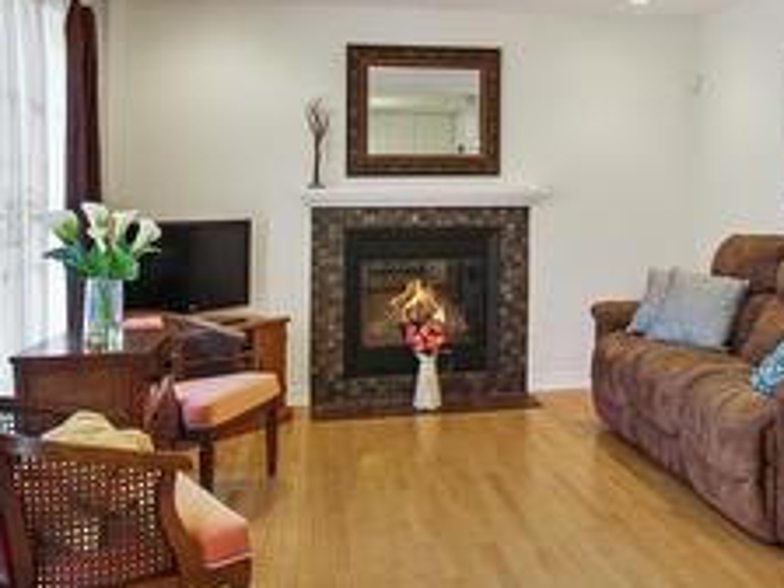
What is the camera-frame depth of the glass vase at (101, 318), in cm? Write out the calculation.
Edges: (103, 277), (103, 350)
Physical size parallel to the image plane ≈ 26.0 cm
Size in pixels = 350 - 277 = 73 px
Focal length ≈ 880 px
Distance = focal length × physical size / size in pixels = 880 × 26.0 / 73 = 313.4 cm
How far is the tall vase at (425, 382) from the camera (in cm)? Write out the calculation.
Edges: (427, 353), (427, 412)
Physical size parallel to the image plane ≈ 36.6 cm
Size in pixels = 412 - 353 = 59 px
Distance = focal length × physical size / size in pixels = 880 × 36.6 / 59 = 545.9 cm
